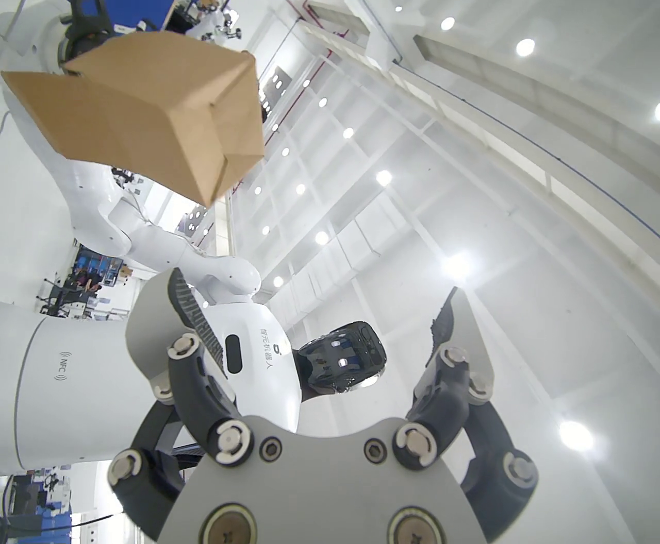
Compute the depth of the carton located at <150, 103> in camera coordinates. About 0.133 m
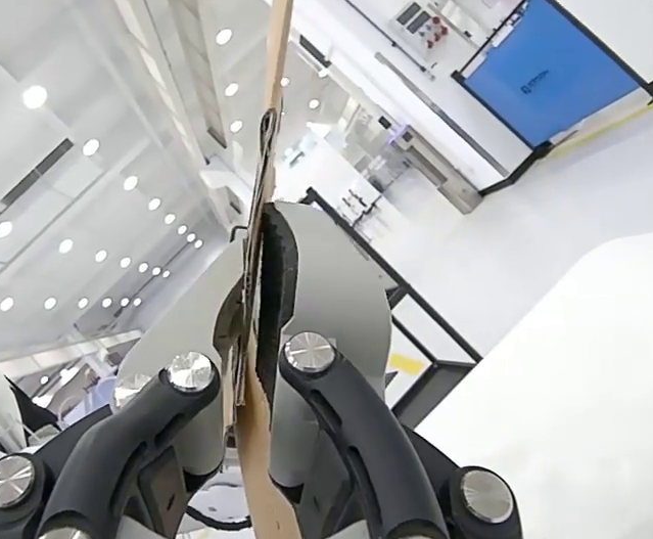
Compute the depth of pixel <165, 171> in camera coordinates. About 5.368 m
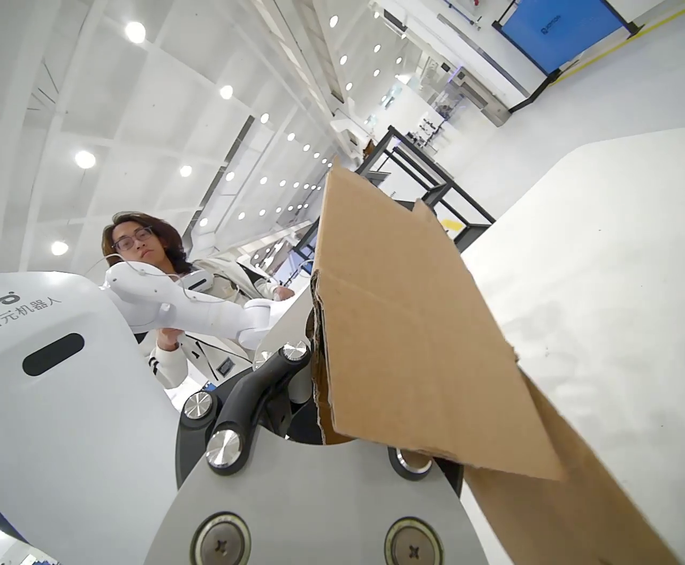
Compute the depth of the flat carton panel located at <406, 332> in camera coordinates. About 0.080 m
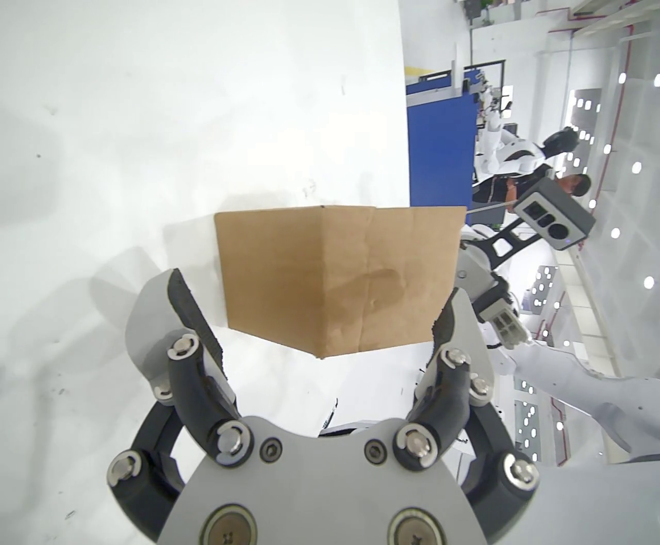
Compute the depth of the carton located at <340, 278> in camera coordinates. About 0.128 m
